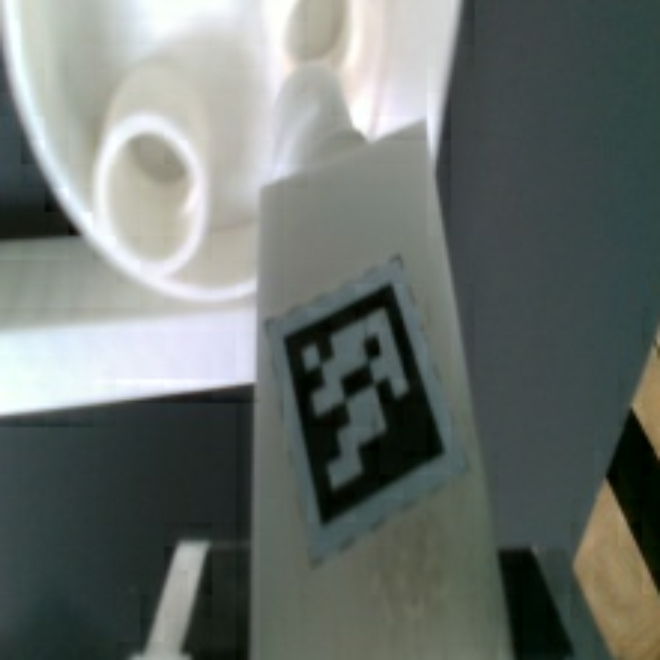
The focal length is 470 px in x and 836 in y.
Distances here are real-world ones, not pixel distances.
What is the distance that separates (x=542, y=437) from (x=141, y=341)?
8.61 inches

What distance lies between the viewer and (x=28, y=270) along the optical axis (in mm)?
168

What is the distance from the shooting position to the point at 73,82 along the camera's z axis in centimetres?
13.7

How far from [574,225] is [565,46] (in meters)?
0.05

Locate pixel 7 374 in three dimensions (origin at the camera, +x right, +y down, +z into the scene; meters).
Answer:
(-0.108, 0.008, 0.160)

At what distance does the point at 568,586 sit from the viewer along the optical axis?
0.08 meters

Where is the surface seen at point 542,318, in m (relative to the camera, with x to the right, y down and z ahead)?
(0.107, -0.003, 0.237)

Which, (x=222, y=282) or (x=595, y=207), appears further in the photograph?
(x=595, y=207)

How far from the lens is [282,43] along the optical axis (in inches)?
6.06

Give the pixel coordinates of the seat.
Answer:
(162, 147)

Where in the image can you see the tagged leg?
[362, 386]

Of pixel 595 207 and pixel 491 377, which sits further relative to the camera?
pixel 491 377

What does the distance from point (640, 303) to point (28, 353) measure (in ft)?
0.91

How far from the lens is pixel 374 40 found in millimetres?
150

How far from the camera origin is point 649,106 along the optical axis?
0.20m

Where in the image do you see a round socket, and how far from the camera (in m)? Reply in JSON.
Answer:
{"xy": [141, 186], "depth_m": 0.151}

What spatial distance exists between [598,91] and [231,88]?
0.15 metres

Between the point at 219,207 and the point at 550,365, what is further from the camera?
the point at 550,365

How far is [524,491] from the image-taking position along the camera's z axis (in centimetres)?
28.8

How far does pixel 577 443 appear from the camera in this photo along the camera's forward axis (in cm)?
28.1
